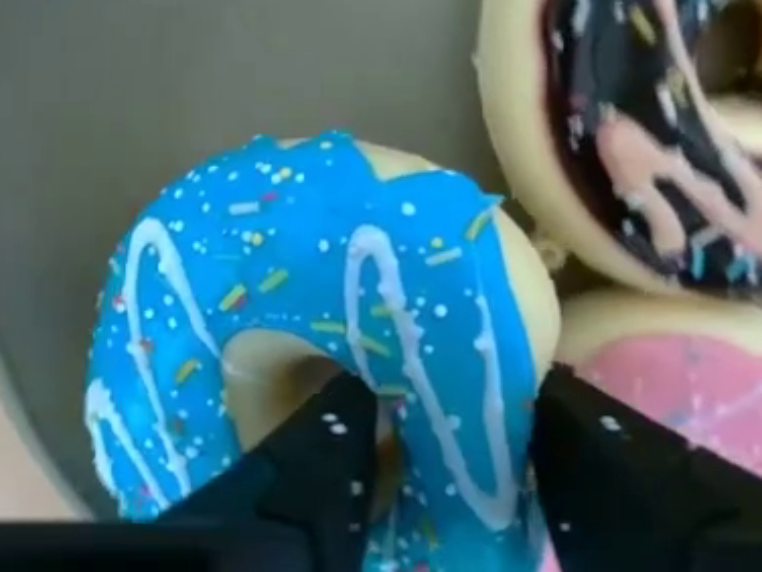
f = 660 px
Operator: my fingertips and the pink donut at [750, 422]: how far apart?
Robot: roughly 5.1cm
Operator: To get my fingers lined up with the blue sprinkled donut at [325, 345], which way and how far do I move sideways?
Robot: 1.9cm left
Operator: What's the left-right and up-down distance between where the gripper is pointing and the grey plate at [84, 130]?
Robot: 6.7cm left / 3.8cm up
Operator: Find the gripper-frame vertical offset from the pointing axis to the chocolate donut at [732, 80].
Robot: 4.7cm up
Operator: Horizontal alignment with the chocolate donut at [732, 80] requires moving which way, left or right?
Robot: right
